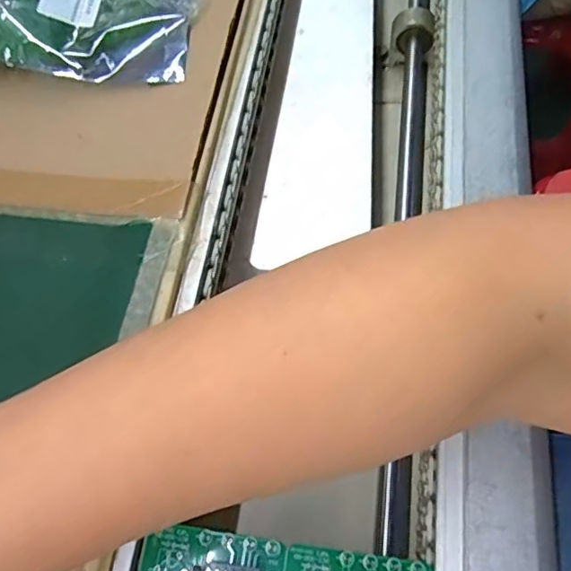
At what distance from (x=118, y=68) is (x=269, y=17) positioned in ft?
0.390

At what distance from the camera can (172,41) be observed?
359 mm

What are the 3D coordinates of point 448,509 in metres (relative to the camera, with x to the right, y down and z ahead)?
(0.071, 0.097, 0.245)

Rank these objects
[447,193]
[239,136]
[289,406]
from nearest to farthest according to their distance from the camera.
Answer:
[289,406] → [447,193] → [239,136]

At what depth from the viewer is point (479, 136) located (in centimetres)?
31.7

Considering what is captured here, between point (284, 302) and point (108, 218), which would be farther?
point (108, 218)

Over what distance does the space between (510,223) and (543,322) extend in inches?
1.28

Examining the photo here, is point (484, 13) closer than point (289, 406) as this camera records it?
No

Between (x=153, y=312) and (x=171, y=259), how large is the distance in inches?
1.21

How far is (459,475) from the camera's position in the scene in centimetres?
24.7

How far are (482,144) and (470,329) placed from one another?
200 millimetres

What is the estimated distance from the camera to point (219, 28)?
1.174 ft

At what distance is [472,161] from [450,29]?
117 millimetres

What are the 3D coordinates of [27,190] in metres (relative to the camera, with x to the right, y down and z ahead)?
(-0.151, -0.056, 0.327)

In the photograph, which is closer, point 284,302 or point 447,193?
point 284,302

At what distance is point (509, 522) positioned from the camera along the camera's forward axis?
0.772ft

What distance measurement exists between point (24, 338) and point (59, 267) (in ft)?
0.133

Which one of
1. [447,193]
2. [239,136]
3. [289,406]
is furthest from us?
[239,136]

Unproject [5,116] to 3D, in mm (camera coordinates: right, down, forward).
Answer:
(-174, -106, 345)

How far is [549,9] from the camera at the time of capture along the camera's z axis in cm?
71.1

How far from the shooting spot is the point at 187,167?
0.317m

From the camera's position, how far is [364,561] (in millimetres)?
245

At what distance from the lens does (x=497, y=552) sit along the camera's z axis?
0.757ft
